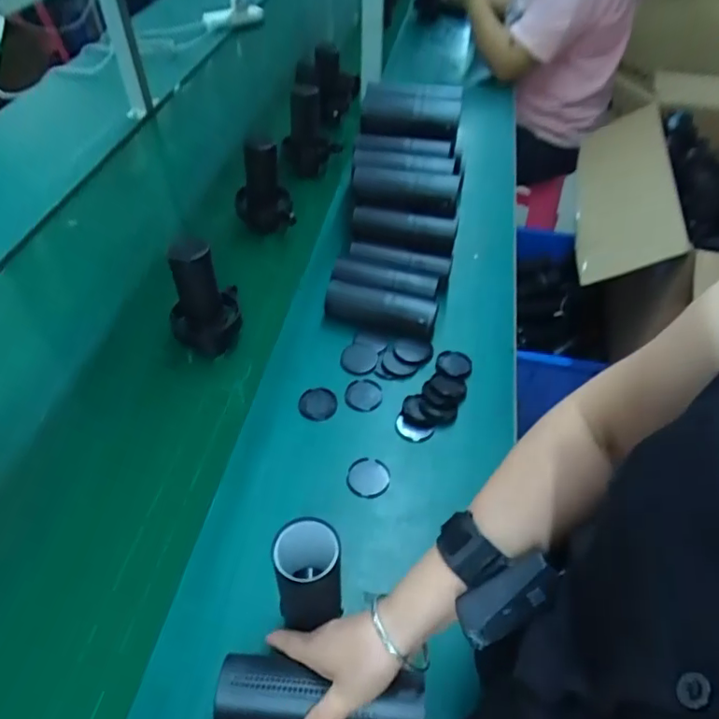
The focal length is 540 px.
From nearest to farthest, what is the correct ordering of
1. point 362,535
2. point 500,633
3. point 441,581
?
point 500,633, point 441,581, point 362,535

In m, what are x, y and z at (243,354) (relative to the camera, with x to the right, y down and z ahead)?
(-0.193, -0.009, 0.906)

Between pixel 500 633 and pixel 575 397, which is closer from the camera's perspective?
pixel 500 633

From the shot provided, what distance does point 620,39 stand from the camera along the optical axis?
6.701ft

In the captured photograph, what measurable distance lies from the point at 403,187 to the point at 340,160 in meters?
0.32

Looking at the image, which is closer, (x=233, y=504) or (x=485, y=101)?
(x=233, y=504)

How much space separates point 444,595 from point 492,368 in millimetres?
973

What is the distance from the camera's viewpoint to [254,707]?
0.42 m

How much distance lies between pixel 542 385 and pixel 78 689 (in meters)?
1.11

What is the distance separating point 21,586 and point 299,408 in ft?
1.83

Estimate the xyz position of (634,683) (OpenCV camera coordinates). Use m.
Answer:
(0.106, 0.125, 0.210)

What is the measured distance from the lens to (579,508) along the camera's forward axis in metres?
0.38

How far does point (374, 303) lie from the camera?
0.79m

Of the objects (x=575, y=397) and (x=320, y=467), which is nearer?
(x=575, y=397)

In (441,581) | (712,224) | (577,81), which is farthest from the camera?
(577,81)

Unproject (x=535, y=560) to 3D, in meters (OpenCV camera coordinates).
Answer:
(0.116, 0.133, 0.359)

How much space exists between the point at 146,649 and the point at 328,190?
0.91 meters

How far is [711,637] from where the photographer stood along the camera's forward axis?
0.624ft

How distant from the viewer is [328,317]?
820mm

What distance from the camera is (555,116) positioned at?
181.8cm

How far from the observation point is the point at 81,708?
0.81 meters

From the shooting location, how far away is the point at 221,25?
1.81 meters

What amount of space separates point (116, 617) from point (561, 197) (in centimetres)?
203.2
